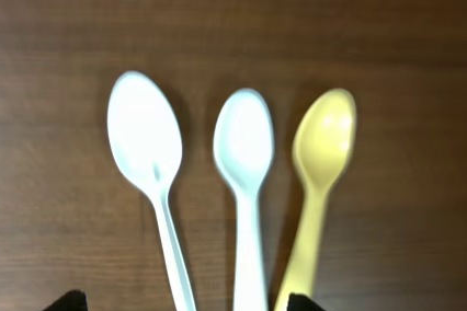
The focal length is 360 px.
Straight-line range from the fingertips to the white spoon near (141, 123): 0.11 m.
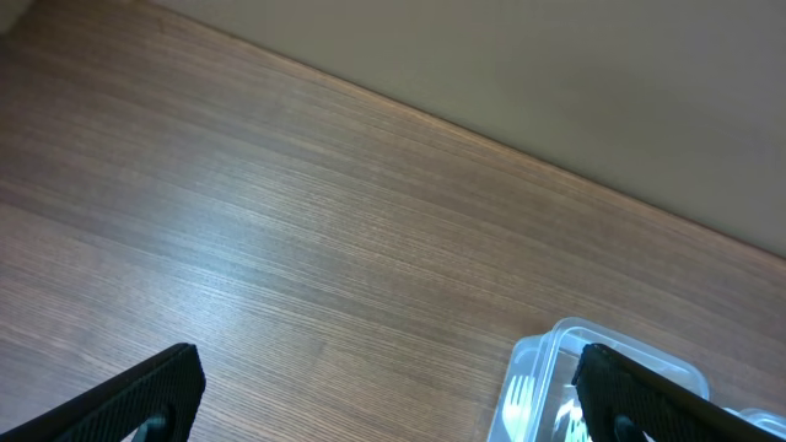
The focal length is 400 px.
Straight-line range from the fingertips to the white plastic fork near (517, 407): 0.35 m.
